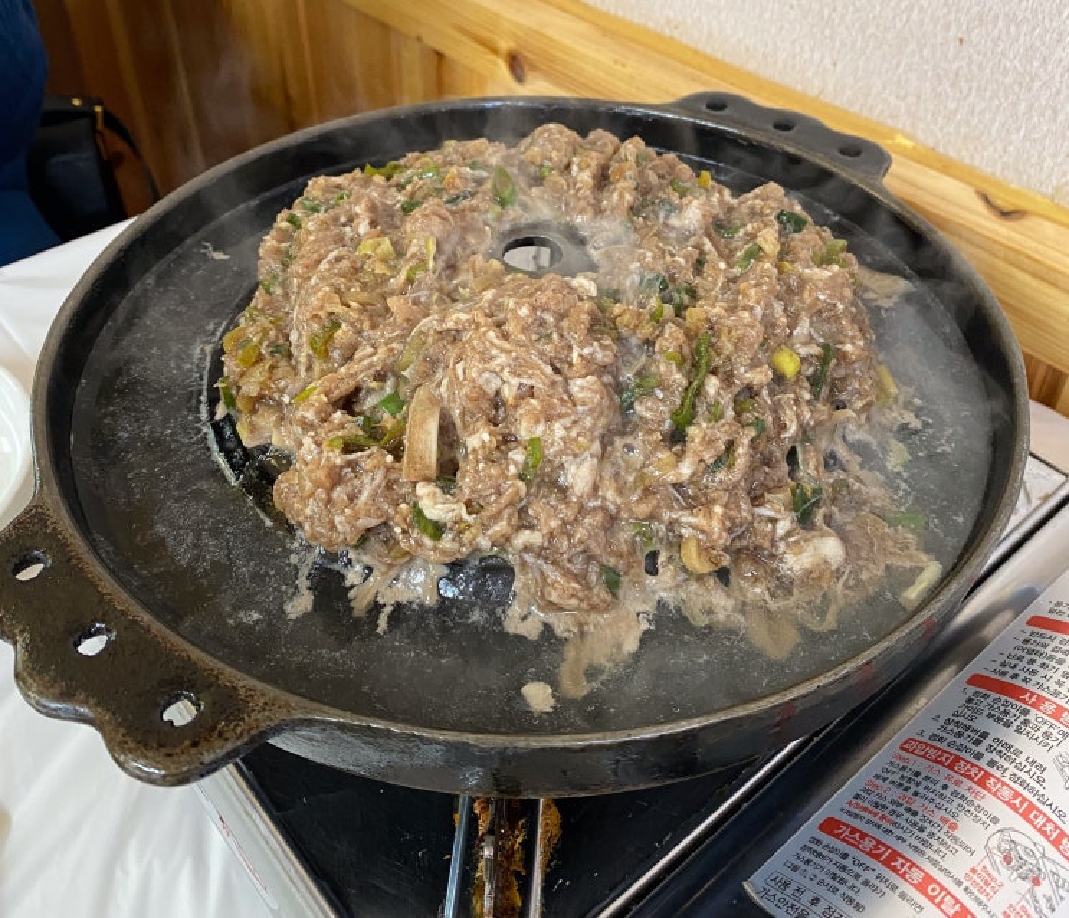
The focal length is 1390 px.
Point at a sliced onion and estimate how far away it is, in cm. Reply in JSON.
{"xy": [422, 436], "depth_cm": 49.6}
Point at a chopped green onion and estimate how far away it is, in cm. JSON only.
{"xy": [695, 383], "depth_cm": 51.1}
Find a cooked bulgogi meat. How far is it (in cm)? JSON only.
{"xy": [576, 383], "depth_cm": 49.6}
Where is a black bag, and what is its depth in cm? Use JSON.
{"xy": [78, 166], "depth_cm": 104.0}
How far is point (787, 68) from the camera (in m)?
0.791
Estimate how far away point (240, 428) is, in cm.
54.6
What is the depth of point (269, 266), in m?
0.580
